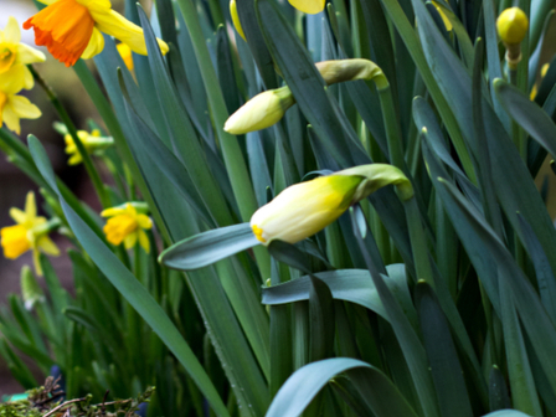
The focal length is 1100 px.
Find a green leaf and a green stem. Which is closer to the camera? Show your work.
Green leaf: pixel (209, 247), depth ≈ 50.0 cm
Green stem: pixel (214, 98), depth ≈ 56.2 cm
Compare the depths: 50.0 < 56.2
Closer to the camera: green leaf
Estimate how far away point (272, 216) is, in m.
0.46
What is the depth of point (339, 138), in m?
0.52
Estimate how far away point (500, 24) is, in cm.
50.1
